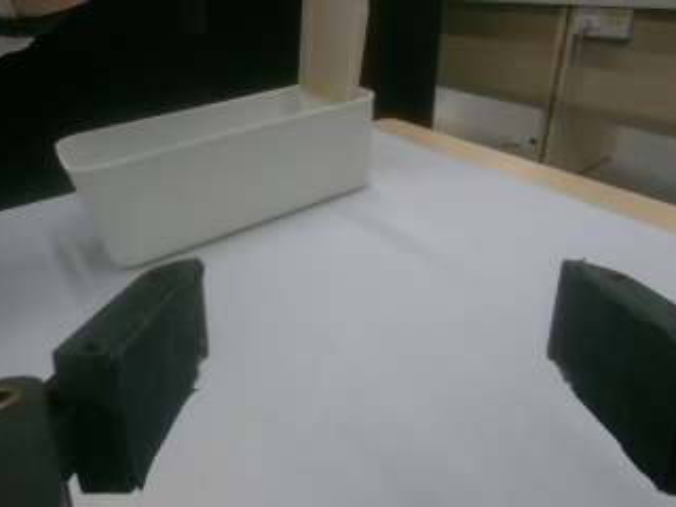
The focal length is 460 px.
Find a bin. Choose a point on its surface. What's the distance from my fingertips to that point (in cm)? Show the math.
Where the fingertips would meet: at (373, 280), depth ≈ 11.2 cm
Bin: at (208, 184), depth ≈ 38.0 cm
Ahead = object depth − fingertip depth = 38.0 − 11.2 = 26.8 cm
Right of the fingertips ≈ -11.6 cm
Down from the fingertips ≈ -6.3 cm
Distance = √(ahead² + right² + down²) = √(26.8² + (-11.6)² + (-6.3)²) = 29.9 cm
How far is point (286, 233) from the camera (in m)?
0.42
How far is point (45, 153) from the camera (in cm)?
91.0
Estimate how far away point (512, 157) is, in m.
0.57
